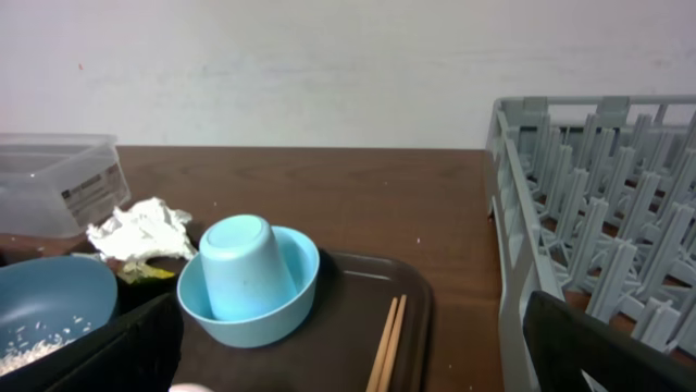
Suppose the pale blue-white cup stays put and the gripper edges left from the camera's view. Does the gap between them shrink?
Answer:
Yes.
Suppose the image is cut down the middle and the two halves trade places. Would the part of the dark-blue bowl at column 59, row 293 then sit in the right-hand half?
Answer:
Yes.
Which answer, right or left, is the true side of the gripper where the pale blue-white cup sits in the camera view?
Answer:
Left.
